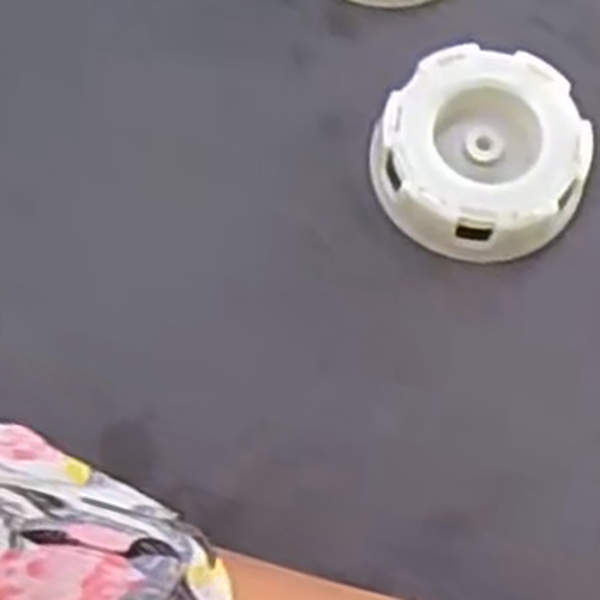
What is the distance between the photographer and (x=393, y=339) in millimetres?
385

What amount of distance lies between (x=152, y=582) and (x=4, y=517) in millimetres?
34

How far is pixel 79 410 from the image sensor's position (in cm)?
36.8

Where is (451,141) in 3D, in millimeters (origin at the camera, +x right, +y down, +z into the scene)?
(47, -49, 393)

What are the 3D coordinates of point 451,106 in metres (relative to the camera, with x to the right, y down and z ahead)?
(0.047, -0.060, 0.392)

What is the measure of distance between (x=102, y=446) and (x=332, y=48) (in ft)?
0.517

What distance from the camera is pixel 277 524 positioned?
1.149ft

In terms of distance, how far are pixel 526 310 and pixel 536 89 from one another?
0.225ft

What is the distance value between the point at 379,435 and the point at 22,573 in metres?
0.142

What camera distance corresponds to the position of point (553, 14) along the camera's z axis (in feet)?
1.400

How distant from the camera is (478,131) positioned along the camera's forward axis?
394 millimetres

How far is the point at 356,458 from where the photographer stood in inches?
14.39

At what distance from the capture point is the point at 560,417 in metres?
0.374

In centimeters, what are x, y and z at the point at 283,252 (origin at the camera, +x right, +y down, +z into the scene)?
(-0.5, -1.5, 39.7)

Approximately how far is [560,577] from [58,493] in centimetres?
15.1

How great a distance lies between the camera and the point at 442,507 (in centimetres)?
36.0

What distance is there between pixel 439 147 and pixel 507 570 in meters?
0.130

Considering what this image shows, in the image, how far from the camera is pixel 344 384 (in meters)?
0.378
